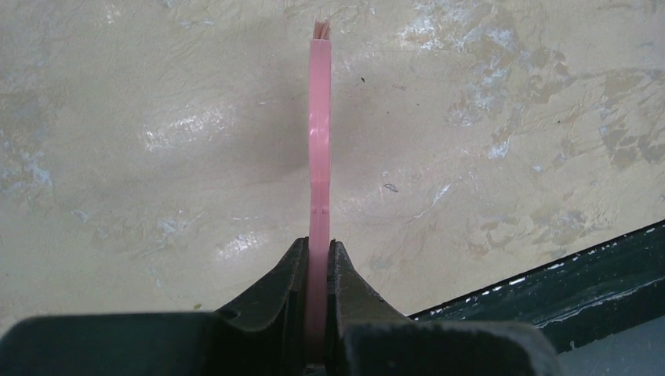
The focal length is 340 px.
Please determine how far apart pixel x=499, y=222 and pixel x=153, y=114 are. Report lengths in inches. 13.3 in
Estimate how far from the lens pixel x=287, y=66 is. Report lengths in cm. 28.3 cm
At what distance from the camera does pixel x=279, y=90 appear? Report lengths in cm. 28.6 cm
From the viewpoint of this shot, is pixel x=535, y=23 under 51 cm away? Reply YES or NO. YES
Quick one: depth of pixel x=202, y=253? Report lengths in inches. 12.3 in
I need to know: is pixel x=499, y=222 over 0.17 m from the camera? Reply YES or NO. YES
